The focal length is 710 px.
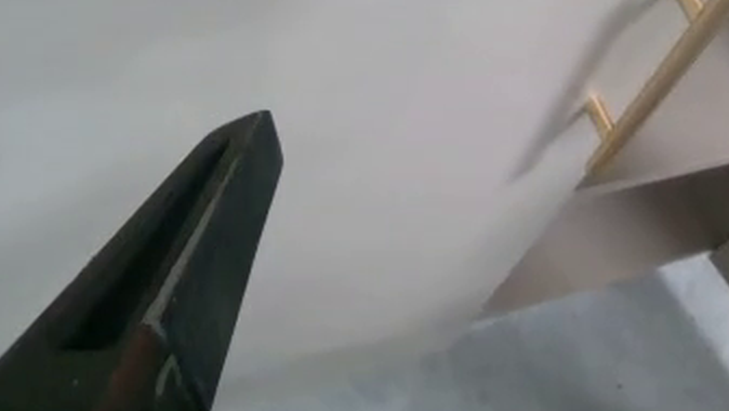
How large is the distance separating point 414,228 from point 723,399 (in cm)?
71.4

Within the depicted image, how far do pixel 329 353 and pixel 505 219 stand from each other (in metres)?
0.252

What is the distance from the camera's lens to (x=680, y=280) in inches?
37.43

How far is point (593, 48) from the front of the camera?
29.0 cm

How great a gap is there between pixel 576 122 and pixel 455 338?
44.5 centimetres

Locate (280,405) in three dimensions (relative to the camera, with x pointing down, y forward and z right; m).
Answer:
(0.216, 0.804, -0.087)

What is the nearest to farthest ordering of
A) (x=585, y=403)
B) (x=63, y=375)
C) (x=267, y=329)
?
(x=63, y=375), (x=267, y=329), (x=585, y=403)

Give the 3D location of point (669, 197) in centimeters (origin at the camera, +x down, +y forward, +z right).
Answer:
(-0.9, 87.2, 39.9)

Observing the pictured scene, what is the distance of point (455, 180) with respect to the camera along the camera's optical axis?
37.1 centimetres

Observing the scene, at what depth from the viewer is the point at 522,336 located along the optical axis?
0.880m

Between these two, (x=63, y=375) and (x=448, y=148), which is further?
(x=448, y=148)

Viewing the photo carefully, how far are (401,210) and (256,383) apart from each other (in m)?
0.344

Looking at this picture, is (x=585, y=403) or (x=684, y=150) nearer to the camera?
(x=684, y=150)

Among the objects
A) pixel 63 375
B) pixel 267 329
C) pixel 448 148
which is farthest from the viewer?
pixel 267 329

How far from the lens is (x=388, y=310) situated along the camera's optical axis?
567 mm

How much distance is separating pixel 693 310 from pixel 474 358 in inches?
13.25

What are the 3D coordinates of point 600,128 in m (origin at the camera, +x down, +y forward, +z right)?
(-0.040, 0.353, 0.124)

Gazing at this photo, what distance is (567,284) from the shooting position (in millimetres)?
801

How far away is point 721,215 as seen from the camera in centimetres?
82.9

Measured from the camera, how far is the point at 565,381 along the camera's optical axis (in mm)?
871

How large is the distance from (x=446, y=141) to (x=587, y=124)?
0.091 meters

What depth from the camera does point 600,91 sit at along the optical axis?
333mm
